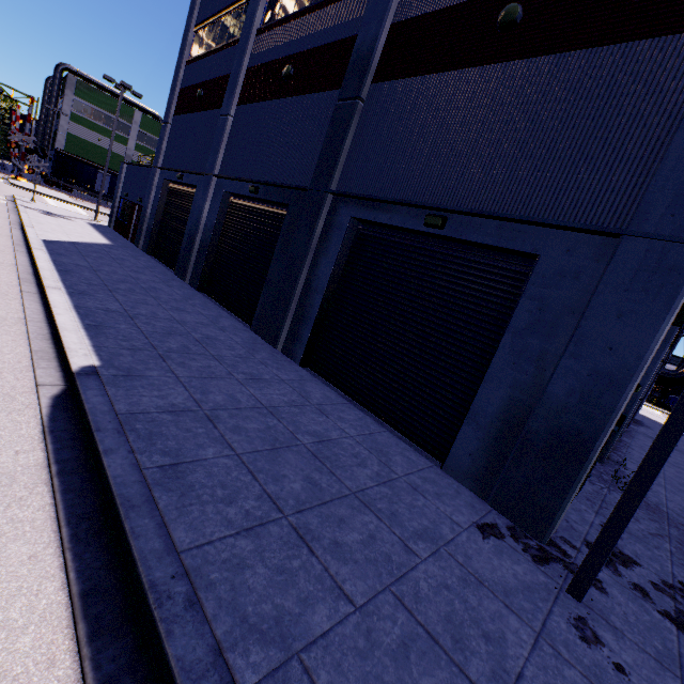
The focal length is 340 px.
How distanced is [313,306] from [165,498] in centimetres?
693

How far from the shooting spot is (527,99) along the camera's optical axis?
21.3 feet

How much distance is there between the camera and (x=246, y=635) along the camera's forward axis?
8.89 feet

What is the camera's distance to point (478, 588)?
4.07m

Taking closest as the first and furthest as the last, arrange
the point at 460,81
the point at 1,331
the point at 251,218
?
the point at 1,331 < the point at 460,81 < the point at 251,218

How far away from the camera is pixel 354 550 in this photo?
3.94 meters

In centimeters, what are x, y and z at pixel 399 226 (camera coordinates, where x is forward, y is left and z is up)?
(820, -137, 278)

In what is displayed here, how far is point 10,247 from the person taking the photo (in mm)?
12031

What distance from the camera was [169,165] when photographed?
19391mm

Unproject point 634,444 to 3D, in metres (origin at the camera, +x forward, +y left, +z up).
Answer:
(17.03, -14.56, -5.08)

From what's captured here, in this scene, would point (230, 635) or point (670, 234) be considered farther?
point (670, 234)

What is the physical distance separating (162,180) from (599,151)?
2134cm

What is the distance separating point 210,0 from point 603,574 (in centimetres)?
2698

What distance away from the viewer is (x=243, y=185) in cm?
1348

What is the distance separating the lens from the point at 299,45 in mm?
11805

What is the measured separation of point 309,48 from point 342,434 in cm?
1257

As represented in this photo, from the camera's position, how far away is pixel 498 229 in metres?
6.61

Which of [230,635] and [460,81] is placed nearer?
[230,635]

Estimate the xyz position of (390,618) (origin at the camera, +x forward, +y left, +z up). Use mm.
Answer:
(3291, -468, -2659)

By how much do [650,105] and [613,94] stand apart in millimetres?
597

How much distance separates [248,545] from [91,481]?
1937mm

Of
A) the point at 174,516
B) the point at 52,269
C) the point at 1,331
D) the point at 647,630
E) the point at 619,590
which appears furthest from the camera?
the point at 52,269

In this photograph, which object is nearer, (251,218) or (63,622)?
(63,622)
